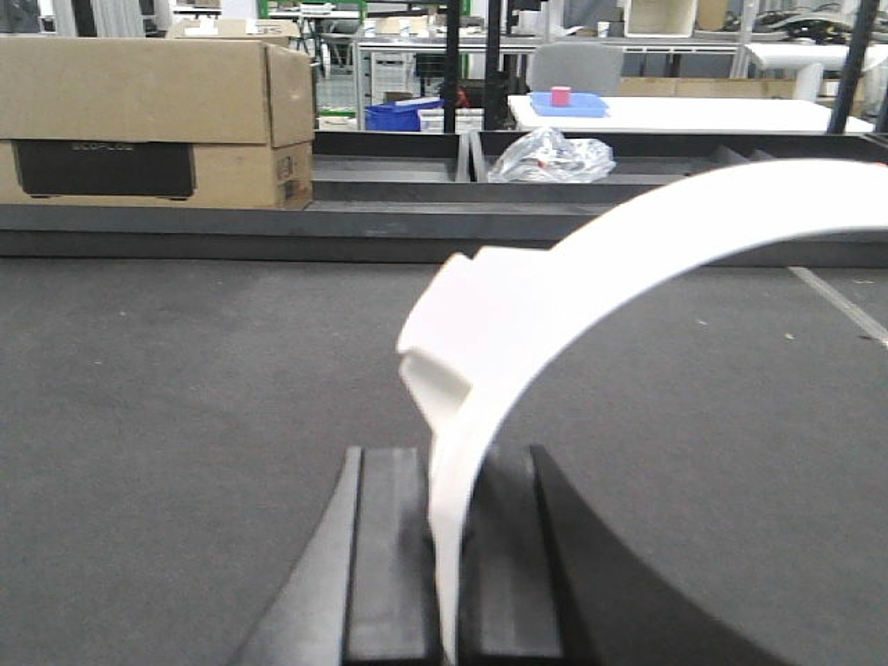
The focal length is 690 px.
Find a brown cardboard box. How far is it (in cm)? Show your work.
Pixel: (196, 124)
Opposite edges: (154, 204), (157, 41)
Apparent span = sqrt((157 - 154)**2 + (204 - 41)**2) = 163 px
Actual span ~ 21.6 cm
Distance = focal length * actual span / apparent span = 690 * 21.6 / 163 = 91.4 cm
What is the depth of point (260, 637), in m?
0.074
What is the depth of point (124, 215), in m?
0.948
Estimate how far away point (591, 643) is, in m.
0.068
